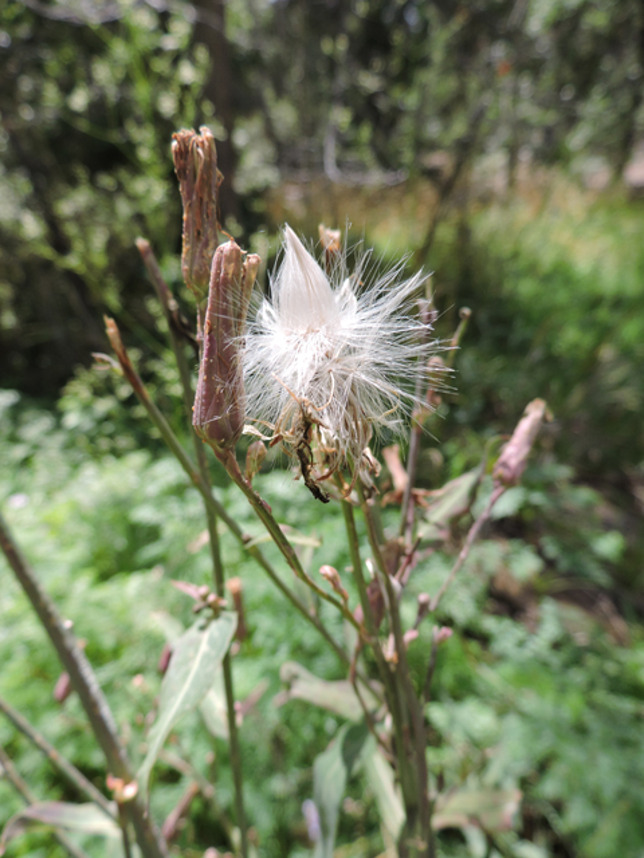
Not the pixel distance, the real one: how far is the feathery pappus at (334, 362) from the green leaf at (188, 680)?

Approx. 3.5 cm.

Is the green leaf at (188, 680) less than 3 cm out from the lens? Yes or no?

No.

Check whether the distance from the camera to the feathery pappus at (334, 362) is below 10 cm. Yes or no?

Yes.

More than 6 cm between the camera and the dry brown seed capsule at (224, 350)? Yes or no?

No.

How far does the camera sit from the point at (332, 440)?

Approx. 4.9 cm.

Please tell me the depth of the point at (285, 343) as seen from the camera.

Approx. 5.5 cm.

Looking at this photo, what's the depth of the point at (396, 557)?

Approx. 6.3 cm.

